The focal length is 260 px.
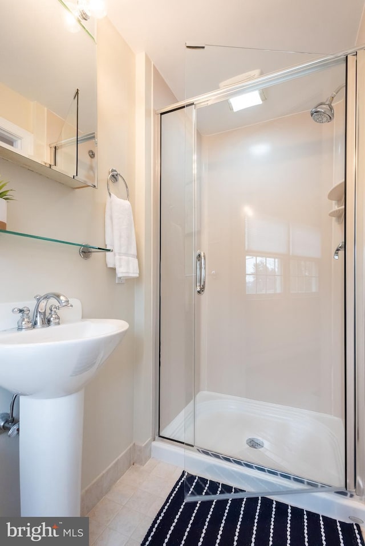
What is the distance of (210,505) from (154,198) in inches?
66.1

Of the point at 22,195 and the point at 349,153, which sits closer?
the point at 22,195

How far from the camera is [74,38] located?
113 centimetres

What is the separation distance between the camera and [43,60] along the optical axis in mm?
1012

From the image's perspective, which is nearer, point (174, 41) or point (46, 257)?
point (46, 257)

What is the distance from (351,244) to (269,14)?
3.97 ft

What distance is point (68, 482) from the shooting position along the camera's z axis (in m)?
0.86

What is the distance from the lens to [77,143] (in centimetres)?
112

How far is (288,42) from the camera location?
1469 mm

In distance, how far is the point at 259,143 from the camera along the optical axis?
80.7 inches

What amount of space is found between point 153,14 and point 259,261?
5.44 ft

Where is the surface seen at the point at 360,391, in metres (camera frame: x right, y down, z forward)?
(0.84, 0.56, 1.23)

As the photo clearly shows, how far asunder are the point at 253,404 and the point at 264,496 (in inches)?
28.6

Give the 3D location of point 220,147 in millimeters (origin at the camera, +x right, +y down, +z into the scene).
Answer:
(306, -1013, 2117)

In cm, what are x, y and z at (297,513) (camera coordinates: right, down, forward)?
(54, 112, 122)

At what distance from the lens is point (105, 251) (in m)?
1.28

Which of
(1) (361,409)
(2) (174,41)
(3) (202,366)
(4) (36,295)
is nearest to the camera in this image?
(4) (36,295)

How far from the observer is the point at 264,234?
83.7 inches

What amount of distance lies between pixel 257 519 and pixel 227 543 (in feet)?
0.64

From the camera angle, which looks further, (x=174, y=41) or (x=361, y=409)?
(x=174, y=41)

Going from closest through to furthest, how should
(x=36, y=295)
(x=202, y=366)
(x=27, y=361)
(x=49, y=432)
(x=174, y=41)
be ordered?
(x=27, y=361)
(x=49, y=432)
(x=36, y=295)
(x=174, y=41)
(x=202, y=366)

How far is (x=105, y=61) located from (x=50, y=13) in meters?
0.32

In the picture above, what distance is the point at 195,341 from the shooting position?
6.09ft
